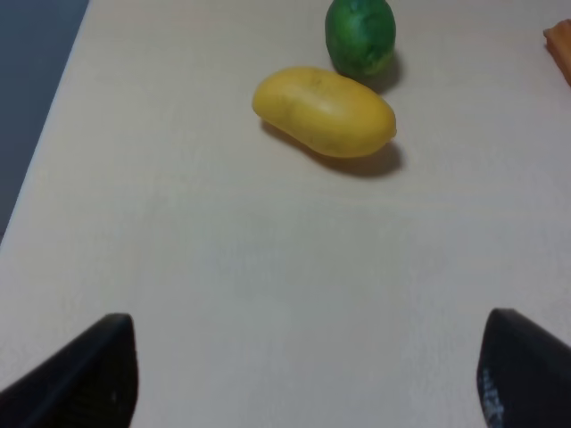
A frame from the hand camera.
From the spot at pixel column 336, row 172, how far is the mango @ column 326, row 111 (centimeters)? Round it. Write numbers in words.
=> Five centimetres
What's the camera depth reading for the lime @ column 359, row 37 (centimeters)? Round it. Write numbers in words.
=> Forty-six centimetres
Report the depth value at the spot at pixel column 360, row 136. (Unit: centimeters) Round it. Write numbers in words.
=> Thirty-eight centimetres
What depth does the camera see the spot at pixel column 336, row 172 at (centimeters)? Round it. Write numbers in words.
=> Forty-one centimetres
Which is nearer in depth, the spot at pixel column 468, row 90 or the spot at pixel column 427, row 261?
=> The spot at pixel column 427, row 261
Estimate how far from the lens the spot at pixel column 507, row 408 is. (Unit: centimeters) Round it. Write numbers in words.
=> Nine centimetres
Let me check the distance from the lime @ column 359, row 37 to the spot at pixel column 360, row 136. (Unit: centimeters) Round it. Write numbers in words.
=> Twelve centimetres
